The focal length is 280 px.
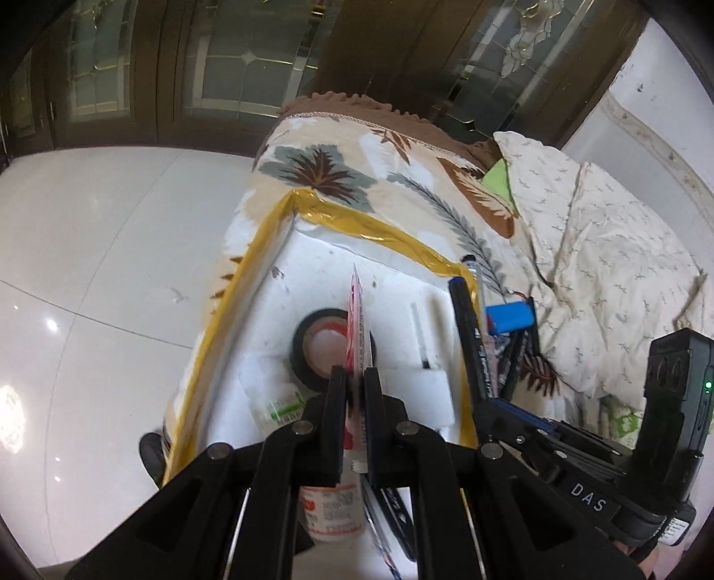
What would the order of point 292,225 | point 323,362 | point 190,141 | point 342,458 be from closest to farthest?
point 342,458
point 323,362
point 292,225
point 190,141

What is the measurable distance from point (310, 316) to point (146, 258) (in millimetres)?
711

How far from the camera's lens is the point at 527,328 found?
0.934 feet

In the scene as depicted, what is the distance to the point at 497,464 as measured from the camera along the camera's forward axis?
58 mm

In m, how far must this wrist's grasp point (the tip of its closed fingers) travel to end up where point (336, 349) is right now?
0.067

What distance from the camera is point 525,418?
0.444ft

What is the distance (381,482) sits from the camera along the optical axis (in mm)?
66

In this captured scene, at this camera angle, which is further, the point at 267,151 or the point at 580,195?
the point at 580,195

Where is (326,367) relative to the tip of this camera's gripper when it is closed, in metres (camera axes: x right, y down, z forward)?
(-0.020, 0.011, 0.056)

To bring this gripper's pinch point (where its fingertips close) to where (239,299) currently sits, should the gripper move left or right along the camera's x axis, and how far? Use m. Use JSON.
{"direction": "left", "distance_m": 0.071}

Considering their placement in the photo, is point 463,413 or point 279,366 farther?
point 463,413

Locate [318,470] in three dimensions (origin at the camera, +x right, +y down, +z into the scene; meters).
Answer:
(-0.010, 0.047, 0.066)

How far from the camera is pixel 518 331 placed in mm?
285

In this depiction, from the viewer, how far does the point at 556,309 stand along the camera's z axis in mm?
294

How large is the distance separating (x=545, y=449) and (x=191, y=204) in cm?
99.1

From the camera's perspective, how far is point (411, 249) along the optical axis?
23.6cm

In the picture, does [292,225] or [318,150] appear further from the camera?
[318,150]

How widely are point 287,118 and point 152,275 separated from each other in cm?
53.3

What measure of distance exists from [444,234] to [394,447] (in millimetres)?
295

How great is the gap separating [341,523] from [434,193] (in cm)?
40.1

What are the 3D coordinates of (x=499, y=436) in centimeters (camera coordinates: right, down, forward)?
(9.0, 8.3, 13.9)

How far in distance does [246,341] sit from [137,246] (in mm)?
737

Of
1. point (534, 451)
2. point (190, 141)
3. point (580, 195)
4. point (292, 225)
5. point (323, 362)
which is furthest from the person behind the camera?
point (190, 141)

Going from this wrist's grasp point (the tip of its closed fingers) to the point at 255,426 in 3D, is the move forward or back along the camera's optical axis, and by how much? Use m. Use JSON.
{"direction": "forward", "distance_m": 0.025}

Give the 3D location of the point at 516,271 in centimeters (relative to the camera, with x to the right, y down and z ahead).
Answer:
(23.5, -4.4, 34.9)

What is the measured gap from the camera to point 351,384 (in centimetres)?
11.6

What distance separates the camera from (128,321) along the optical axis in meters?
0.514
